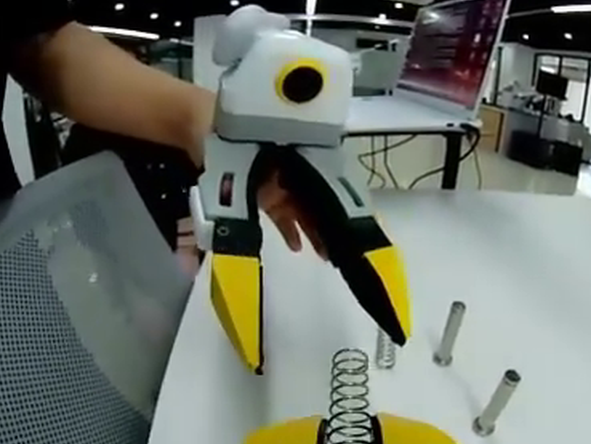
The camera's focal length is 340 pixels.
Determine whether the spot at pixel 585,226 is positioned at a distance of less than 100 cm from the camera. Yes
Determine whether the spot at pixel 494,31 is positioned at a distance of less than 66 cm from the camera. Yes
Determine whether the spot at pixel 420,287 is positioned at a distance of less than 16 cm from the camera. No
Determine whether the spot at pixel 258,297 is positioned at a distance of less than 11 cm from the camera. No
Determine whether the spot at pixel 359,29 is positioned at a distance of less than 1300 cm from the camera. Yes
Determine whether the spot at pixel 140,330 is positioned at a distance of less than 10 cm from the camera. No
